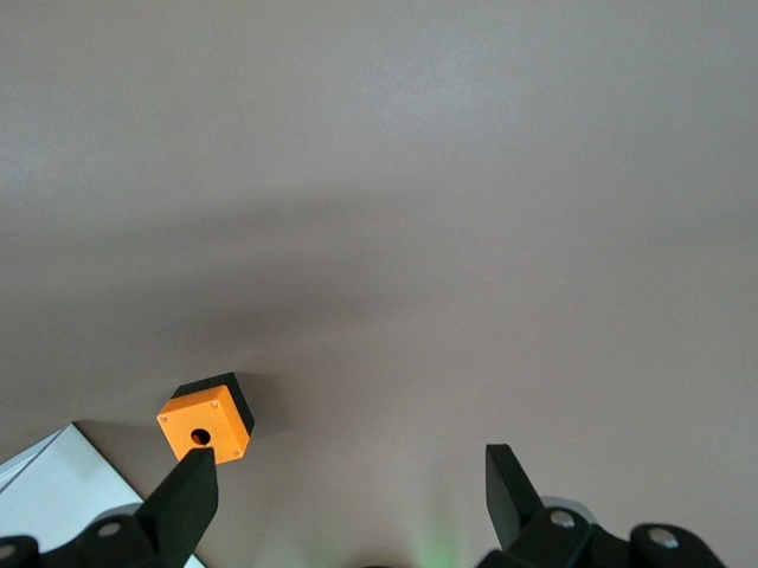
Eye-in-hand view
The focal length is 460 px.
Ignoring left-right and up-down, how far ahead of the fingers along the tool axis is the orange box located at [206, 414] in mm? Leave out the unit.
318
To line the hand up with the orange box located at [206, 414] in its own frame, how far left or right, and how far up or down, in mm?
left 175, down 117
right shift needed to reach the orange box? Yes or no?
No.
